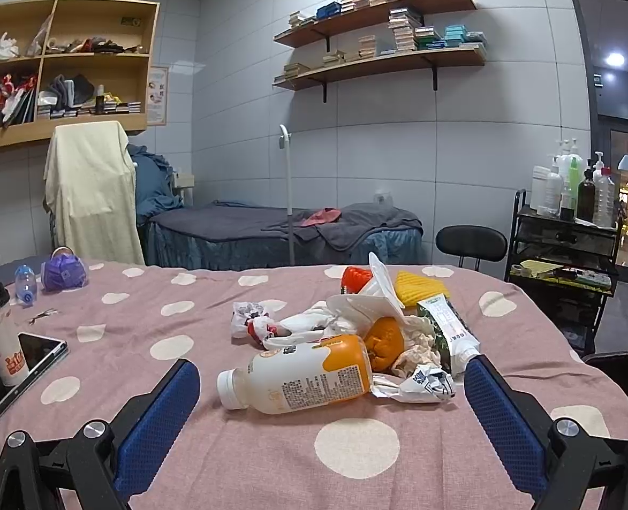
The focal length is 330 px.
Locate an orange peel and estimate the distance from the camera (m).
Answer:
(383, 342), 0.354 m

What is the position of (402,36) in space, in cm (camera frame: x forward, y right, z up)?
(121.1, 38.3, 99.6)

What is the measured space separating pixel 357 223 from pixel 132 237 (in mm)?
1064

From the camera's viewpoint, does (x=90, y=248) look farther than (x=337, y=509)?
Yes

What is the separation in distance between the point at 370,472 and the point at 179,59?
133.99 inches

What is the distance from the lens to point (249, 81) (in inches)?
86.07

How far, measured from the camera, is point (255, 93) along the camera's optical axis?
7.075 feet

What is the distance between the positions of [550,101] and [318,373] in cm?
142.3

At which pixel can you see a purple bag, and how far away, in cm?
[62, 272], 67.6 cm

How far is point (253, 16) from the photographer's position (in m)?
2.05

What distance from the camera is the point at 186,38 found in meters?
2.55

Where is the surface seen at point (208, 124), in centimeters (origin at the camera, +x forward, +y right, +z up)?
(262.8, -93.3, 114.4)

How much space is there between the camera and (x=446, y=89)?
1299mm

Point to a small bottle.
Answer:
(25, 285)

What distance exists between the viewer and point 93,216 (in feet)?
4.14

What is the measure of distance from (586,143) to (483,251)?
0.66 meters

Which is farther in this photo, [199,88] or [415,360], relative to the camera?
[199,88]

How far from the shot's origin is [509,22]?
999mm

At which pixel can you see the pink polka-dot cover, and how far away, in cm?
(278, 469), 20.8 cm

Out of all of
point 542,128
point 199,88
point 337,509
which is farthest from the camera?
point 199,88

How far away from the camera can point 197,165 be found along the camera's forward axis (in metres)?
2.84

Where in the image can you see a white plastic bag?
[308, 322]
